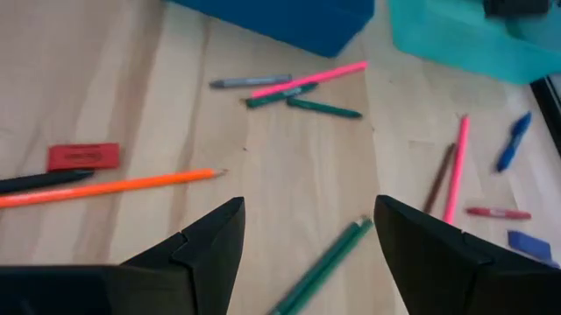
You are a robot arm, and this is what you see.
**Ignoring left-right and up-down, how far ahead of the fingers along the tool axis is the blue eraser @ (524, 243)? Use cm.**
16.2 cm

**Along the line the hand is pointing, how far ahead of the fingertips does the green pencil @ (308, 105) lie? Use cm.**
20.6 cm

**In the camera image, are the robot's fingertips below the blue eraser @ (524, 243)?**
no

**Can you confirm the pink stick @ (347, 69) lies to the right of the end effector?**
yes

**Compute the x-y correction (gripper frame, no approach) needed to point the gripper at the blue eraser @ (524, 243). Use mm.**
right by 256 mm, down by 141 mm

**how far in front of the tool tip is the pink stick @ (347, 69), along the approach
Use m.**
0.260 m

